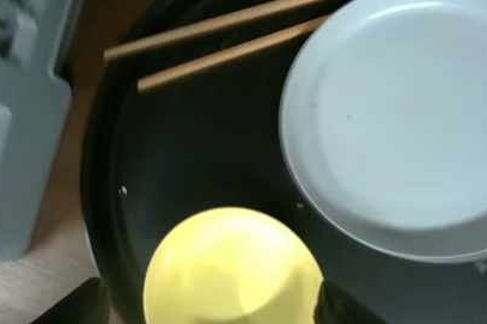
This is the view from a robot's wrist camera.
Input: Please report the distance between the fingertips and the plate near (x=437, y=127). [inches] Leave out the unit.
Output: 9.3
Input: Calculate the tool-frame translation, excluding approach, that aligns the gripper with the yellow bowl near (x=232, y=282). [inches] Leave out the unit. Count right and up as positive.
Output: [0.6, -5.1]
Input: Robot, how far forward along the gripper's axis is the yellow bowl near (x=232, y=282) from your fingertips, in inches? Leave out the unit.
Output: 5.8
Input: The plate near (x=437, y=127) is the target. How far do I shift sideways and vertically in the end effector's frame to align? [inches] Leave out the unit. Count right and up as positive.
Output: [6.1, -0.8]
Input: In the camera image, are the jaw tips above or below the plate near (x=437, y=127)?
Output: below
